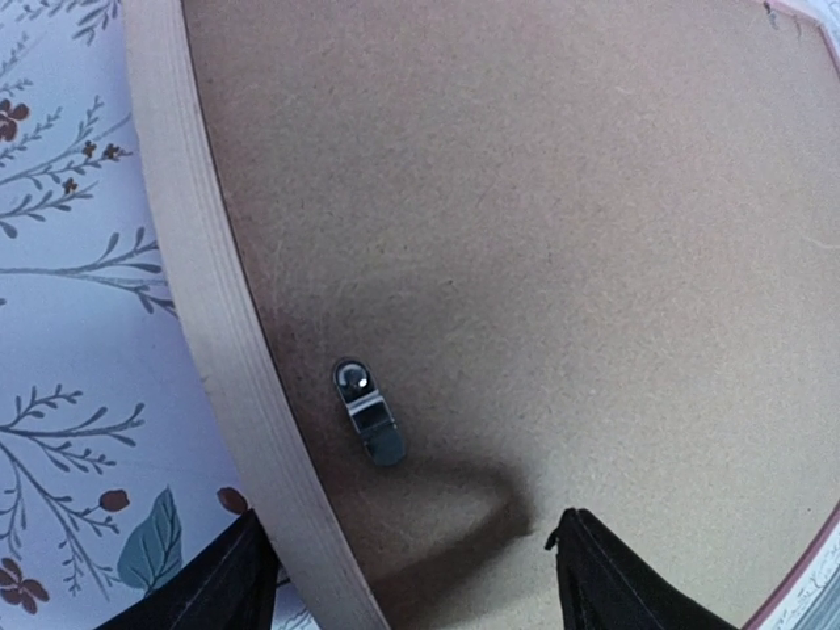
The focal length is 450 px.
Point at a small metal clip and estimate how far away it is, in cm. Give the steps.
Position in the image: (360, 394)
Opposite edges: (342, 359), (395, 464)
Size in the image = √((395 − 342)² + (464 − 359)²) = 118 px
True size ≈ 2.9 cm
Distance from the camera = focal length × true size ÷ size in the image = 450 × 2.9 ÷ 118 = 11.1 cm
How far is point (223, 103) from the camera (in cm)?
9.7
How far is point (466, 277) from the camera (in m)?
0.113
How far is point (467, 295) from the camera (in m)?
0.113
